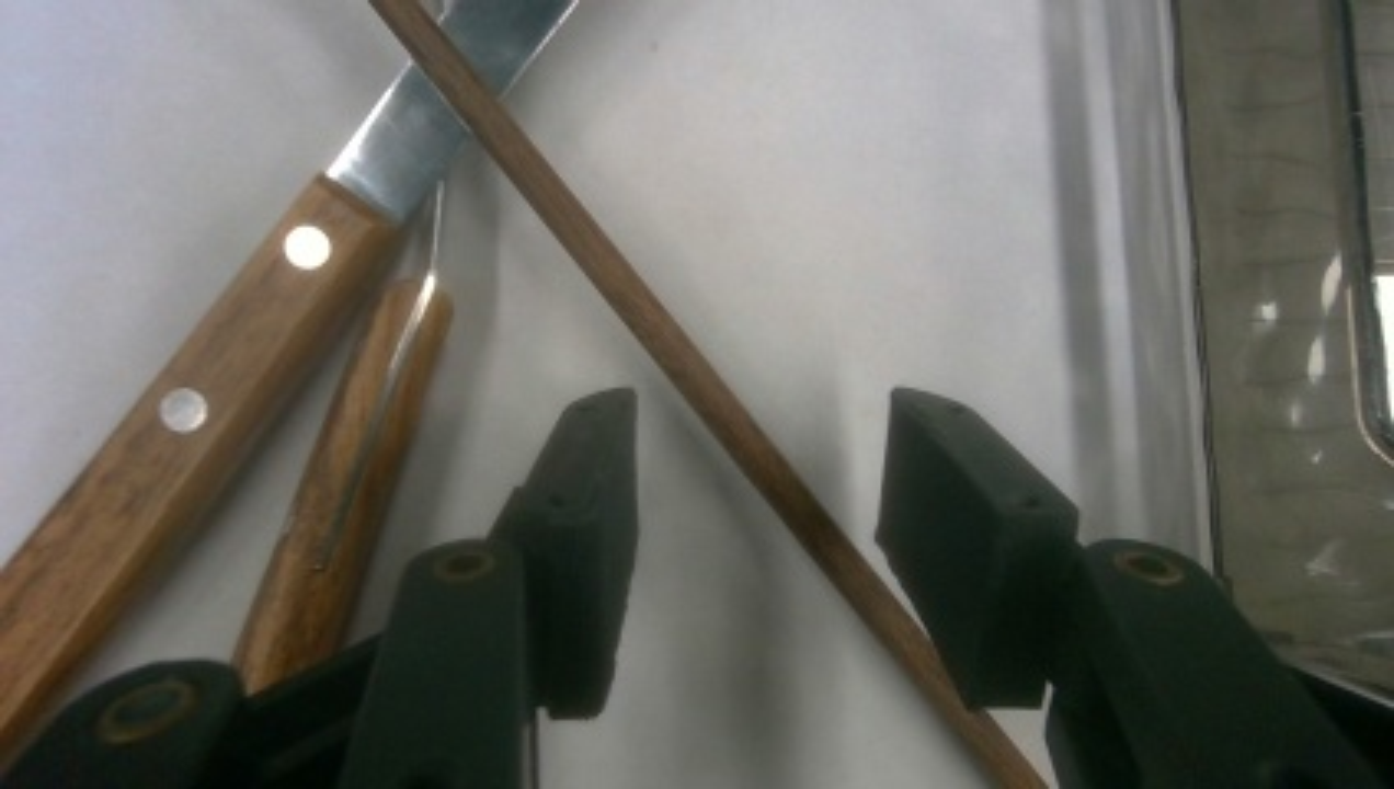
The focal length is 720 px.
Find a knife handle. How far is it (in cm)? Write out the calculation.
Pixel: (129, 511)
Opposite edges: (118, 428), (208, 500)
Span in the image = sqrt((208 - 118)^2 + (500 - 428)^2) = 115 px
Physical span ≈ 1.5 cm
Distance from the camera = focal length * physical span / span in the image = 720 * 1.5 / 115 = 9.4 cm
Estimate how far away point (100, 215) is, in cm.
10.8
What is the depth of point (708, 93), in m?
0.122
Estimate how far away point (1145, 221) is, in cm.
13.2
